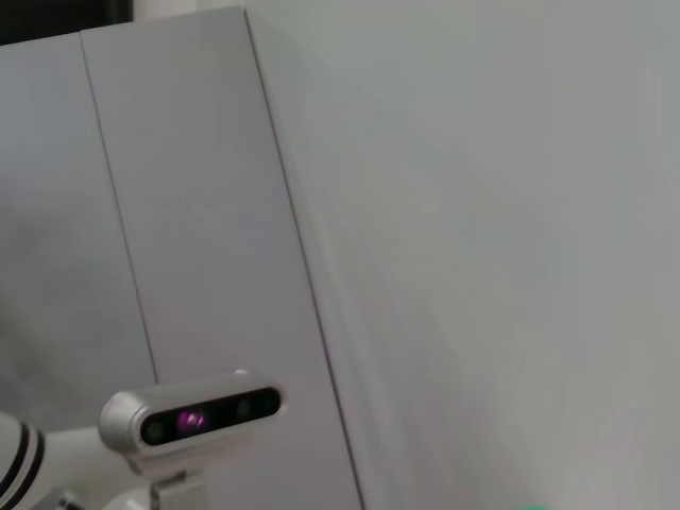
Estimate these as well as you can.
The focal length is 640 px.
which nearer the point at (108, 181) or the point at (544, 226) = the point at (544, 226)
distance camera to the point at (4, 282) = 114.5 centimeters
depth of the point at (300, 75) = 111.5 centimeters
lens-to-point at (283, 107) distance = 122.1 centimeters
the point at (499, 28) depth estimate = 64.6 centimeters
the point at (11, 361) depth estimate = 113.7 centimeters
the point at (108, 181)–the point at (283, 107) distance = 34.7 centimeters
